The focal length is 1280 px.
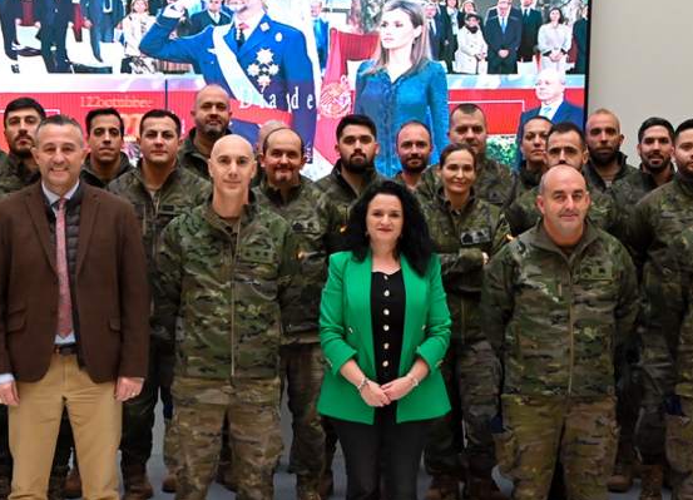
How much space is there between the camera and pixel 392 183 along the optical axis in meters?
4.84

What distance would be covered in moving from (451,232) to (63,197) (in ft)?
5.87

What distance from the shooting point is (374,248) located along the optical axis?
4.85 meters

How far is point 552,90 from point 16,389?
4.05 metres

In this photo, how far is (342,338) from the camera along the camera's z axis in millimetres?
4797

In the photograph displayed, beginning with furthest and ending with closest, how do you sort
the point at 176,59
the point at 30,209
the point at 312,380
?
1. the point at 176,59
2. the point at 312,380
3. the point at 30,209

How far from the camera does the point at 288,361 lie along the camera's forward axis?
5536 mm

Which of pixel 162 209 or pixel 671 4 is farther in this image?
pixel 671 4

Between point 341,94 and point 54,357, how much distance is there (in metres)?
3.28

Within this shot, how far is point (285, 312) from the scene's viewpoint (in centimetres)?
524

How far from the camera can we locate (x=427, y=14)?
747 cm

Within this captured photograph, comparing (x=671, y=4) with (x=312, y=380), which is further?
(x=671, y=4)

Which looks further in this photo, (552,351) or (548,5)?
(548,5)

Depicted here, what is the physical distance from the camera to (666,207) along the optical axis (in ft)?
18.0

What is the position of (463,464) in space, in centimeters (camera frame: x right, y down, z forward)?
(53, 97, 582)

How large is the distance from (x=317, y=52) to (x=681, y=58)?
212cm

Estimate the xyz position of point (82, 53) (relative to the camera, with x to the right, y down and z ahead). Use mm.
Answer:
(-1492, -1109, 7203)

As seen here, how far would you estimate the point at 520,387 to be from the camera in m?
4.87

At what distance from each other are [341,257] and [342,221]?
76cm

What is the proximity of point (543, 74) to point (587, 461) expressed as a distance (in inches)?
127

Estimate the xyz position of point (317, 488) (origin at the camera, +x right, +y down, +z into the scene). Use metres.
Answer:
(-0.13, 1.04, 5.56)

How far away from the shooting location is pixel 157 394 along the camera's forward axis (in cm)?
548

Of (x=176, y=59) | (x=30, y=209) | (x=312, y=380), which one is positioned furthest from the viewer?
(x=176, y=59)
